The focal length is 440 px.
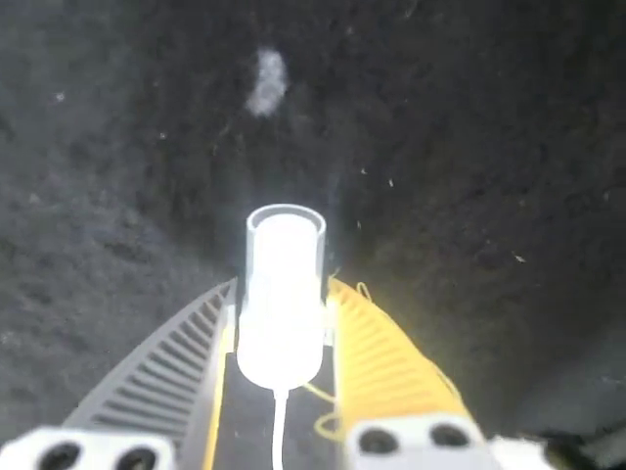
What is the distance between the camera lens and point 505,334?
0.525ft

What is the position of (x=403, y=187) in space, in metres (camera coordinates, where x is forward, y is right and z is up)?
(0.121, 0.027, 0.011)

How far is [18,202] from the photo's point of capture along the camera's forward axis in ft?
0.371

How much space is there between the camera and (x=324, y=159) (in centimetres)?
11.3

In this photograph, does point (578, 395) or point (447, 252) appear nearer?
point (447, 252)

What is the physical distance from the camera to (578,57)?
105 mm

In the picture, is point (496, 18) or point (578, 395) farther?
point (578, 395)

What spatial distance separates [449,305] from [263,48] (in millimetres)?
101

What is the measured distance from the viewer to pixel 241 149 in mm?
110

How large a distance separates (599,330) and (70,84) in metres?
0.185

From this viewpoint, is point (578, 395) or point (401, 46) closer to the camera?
point (401, 46)

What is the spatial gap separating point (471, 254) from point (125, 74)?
0.107 meters

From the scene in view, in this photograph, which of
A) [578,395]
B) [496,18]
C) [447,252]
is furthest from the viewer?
[578,395]

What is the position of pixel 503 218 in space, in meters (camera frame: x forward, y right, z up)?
(0.130, 0.058, 0.003)

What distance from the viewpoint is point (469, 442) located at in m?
0.075

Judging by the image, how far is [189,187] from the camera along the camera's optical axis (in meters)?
0.115

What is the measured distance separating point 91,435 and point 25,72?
2.96 inches

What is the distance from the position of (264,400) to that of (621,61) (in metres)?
0.158

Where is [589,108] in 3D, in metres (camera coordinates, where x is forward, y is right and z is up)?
(0.112, 0.072, 0.030)

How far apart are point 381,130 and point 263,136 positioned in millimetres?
29

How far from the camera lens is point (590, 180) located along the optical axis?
12.5 cm

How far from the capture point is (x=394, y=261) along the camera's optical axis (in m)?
0.136

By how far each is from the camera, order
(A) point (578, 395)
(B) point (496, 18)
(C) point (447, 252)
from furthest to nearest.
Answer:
1. (A) point (578, 395)
2. (C) point (447, 252)
3. (B) point (496, 18)
